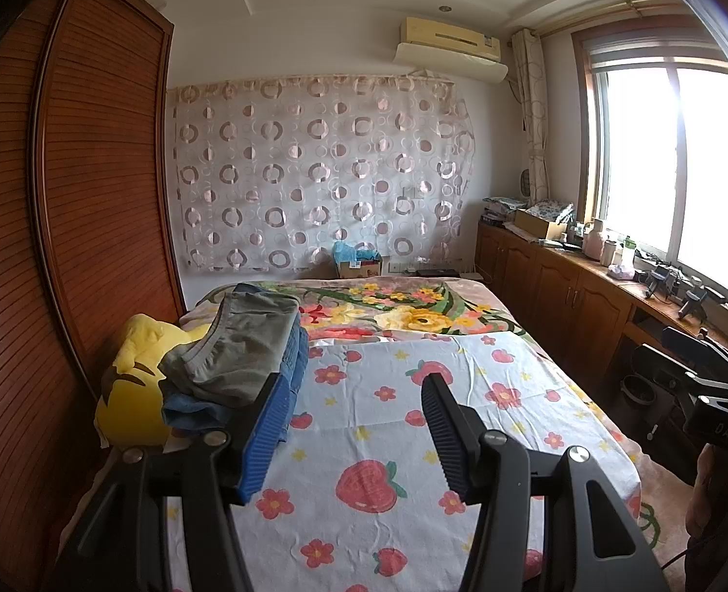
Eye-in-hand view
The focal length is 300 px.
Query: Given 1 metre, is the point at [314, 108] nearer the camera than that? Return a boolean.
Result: False
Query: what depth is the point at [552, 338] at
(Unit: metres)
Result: 1.49 metres.
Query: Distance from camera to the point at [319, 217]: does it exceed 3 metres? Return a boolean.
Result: False
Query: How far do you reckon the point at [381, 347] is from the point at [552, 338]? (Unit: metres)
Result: 1.42 metres.
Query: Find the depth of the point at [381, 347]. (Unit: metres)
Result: 0.58 metres.
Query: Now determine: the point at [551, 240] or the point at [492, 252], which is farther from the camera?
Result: The point at [492, 252].
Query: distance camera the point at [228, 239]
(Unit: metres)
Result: 2.02 metres.
